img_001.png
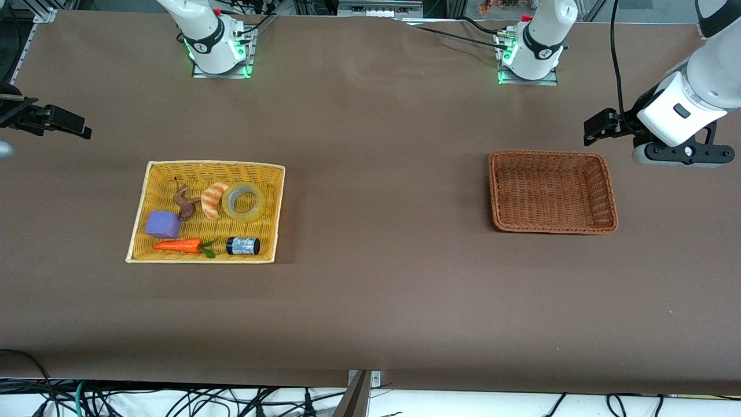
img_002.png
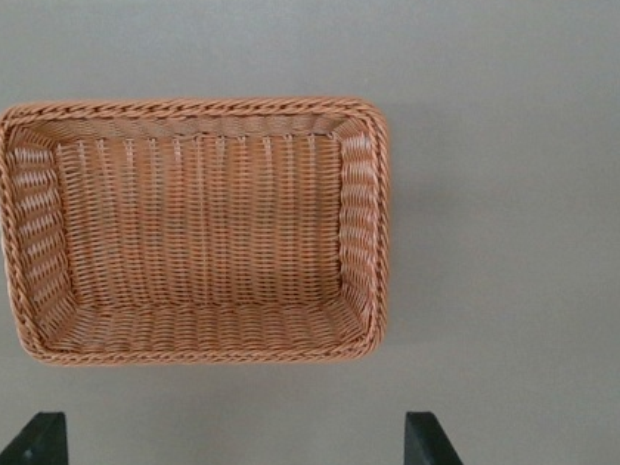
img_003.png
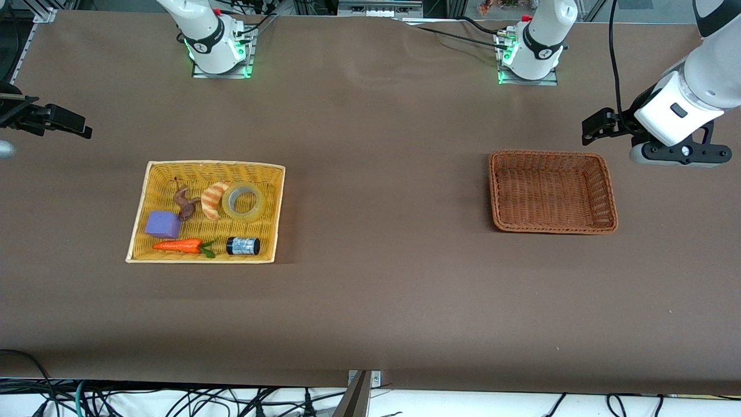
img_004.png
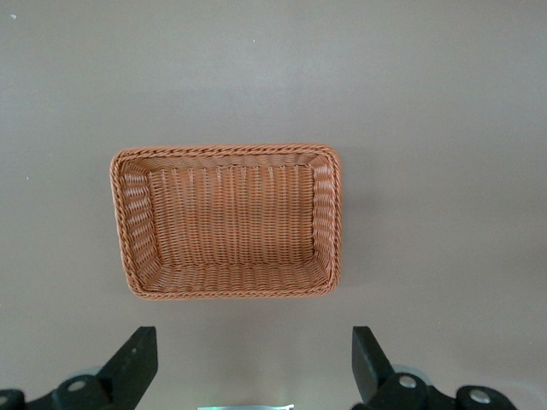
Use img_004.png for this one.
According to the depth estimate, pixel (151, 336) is 146 mm from the camera.
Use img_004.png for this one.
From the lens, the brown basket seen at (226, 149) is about 483 mm away.
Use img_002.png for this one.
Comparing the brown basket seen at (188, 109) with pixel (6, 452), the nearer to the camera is pixel (6, 452).
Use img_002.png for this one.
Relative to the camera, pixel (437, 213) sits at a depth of 576 mm.
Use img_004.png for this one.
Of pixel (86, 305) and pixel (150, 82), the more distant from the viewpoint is pixel (86, 305).
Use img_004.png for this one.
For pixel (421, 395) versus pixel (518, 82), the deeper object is pixel (518, 82).
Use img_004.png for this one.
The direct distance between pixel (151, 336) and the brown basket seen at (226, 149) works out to 368 mm.
